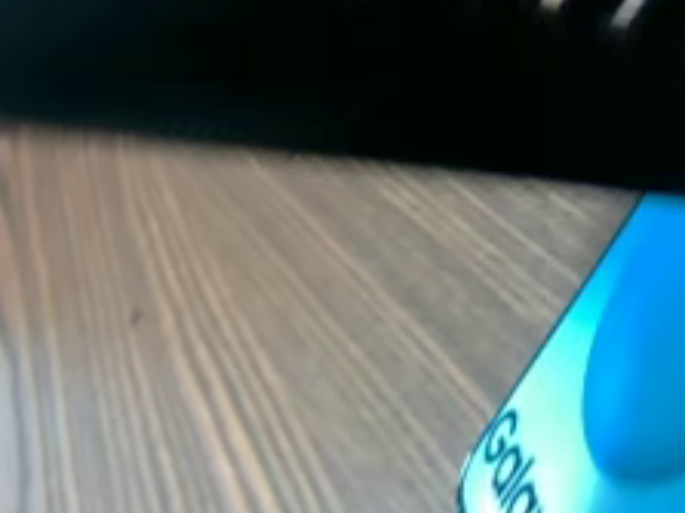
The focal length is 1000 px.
- the surface at (505, 333) distance from lens: 16.7 centimeters
- the surface at (508, 274) distance from lens: 17.3 centimeters
- the surface at (188, 394) distance from lens: 26.6 centimeters
